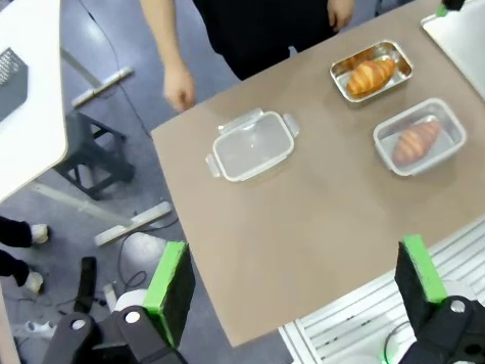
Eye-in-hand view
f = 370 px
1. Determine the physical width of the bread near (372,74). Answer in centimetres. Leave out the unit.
8.1
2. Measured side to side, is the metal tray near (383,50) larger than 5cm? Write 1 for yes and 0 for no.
1
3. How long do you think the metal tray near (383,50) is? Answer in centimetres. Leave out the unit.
18.9
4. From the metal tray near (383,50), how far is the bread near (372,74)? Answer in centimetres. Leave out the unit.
9.6
